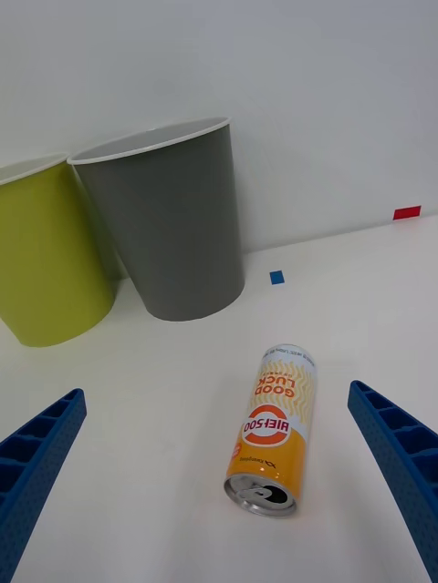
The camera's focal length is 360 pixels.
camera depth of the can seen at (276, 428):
10.3 inches
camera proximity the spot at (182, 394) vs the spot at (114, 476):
The spot at (114, 476)
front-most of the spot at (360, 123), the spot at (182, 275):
The spot at (182, 275)
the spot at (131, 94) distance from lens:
19.9 inches
